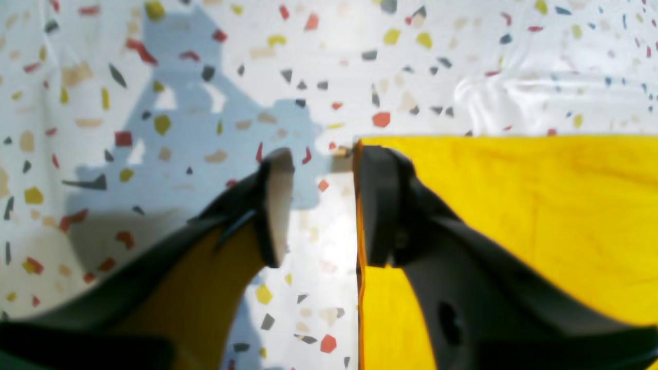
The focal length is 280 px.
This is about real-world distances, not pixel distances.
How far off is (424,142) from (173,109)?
17.3cm

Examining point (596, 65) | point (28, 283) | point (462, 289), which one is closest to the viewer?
point (462, 289)

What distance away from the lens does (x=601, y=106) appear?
228 mm

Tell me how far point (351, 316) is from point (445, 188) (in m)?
0.118

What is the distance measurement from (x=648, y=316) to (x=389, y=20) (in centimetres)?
33.1

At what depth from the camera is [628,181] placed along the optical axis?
0.227 meters

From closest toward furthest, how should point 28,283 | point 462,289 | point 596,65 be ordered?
point 462,289, point 28,283, point 596,65

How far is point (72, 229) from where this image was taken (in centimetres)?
17.4

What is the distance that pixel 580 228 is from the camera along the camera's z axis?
0.224 metres

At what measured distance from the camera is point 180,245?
6.5 centimetres

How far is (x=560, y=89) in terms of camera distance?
0.220 m

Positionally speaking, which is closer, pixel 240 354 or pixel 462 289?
pixel 462 289

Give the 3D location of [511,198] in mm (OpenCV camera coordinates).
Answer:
(138, 8, 217)

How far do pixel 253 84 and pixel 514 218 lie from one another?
0.715 feet

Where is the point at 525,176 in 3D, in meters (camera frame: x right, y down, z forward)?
(0.149, -0.009, 0.217)

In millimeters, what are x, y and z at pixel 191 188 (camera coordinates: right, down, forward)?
(-94, 0, 184)

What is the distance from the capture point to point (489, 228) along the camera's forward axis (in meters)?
0.215

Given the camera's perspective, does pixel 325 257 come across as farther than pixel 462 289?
Yes

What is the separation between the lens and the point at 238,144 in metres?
0.187

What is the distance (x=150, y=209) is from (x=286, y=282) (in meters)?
0.102

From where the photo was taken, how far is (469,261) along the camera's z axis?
0.063m

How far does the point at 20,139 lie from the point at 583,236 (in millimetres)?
405
